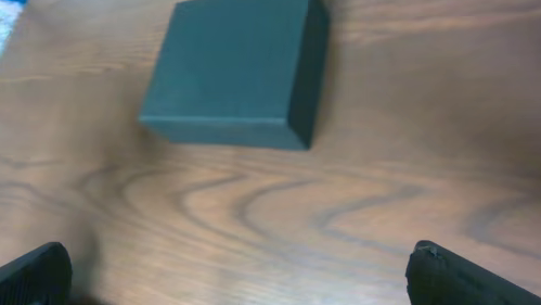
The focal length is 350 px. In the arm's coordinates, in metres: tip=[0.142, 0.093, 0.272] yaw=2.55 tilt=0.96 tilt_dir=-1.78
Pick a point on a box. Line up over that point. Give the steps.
Box: at (234, 88)
Going straight down, the gripper lands at: (381, 294)
Error right in the picture ≈ -0.109 m
Error up in the picture ≈ 0.207 m
Picture right, in the arm's axes = (cos(yaw), sin(yaw)) = (cos(2.55), sin(2.55)) = (-0.830, 0.558)
Picture up, in the arm's axes = (-sin(yaw), cos(yaw)) = (-0.558, -0.830)
Move = error right · picture right + error up · picture up = -0.109 · (-0.830, 0.558) + 0.207 · (-0.558, -0.830) = (-0.025, -0.233) m
Goal = tip + move = (0.142, 0.093) + (-0.025, -0.233) = (0.117, -0.140) m
Distance to move = √((-0.025)² + (-0.233)²) = 0.234 m
Lined up before moving (within 0.02 m)? 0.234 ≥ 0.02, so no
